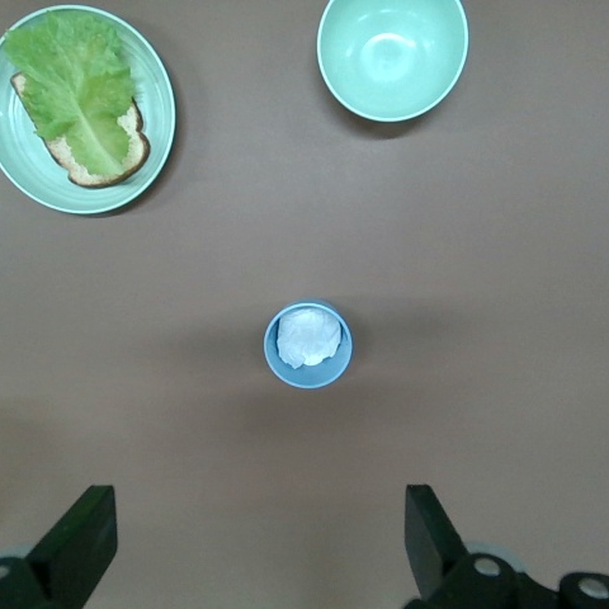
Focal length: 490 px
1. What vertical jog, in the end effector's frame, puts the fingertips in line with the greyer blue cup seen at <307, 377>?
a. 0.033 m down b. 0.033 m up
a. 0.033 m down
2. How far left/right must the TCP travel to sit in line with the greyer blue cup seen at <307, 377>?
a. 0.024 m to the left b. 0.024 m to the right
b. 0.024 m to the right
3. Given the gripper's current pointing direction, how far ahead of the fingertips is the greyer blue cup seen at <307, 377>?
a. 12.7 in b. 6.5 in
a. 12.7 in
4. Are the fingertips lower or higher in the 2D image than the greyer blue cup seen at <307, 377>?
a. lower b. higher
a. lower
